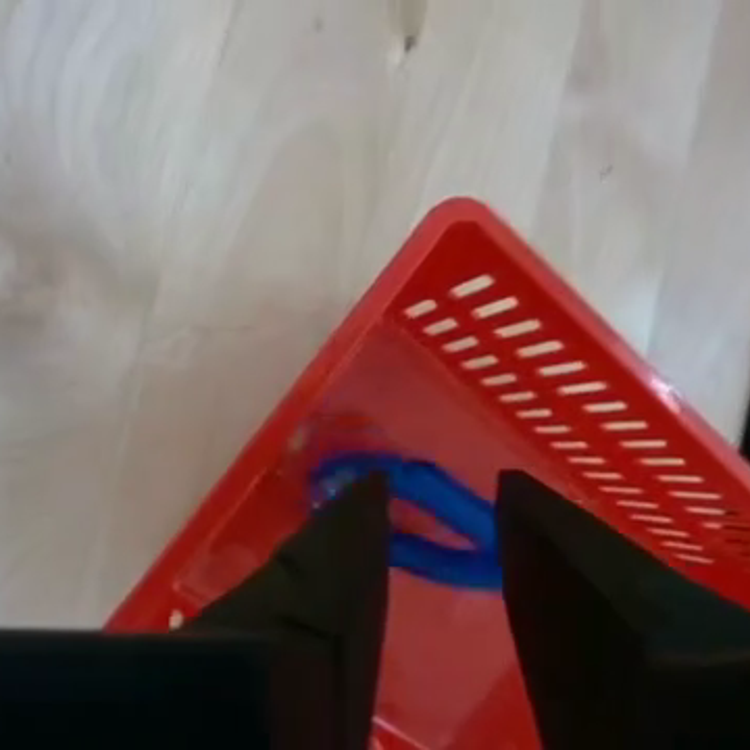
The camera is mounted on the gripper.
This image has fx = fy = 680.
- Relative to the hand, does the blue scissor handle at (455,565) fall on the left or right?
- Looks like right.
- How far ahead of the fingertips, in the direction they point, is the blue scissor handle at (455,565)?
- Still 58 mm.
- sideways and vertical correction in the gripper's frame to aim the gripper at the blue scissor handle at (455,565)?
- Move 11 mm to the right and 54 mm down.
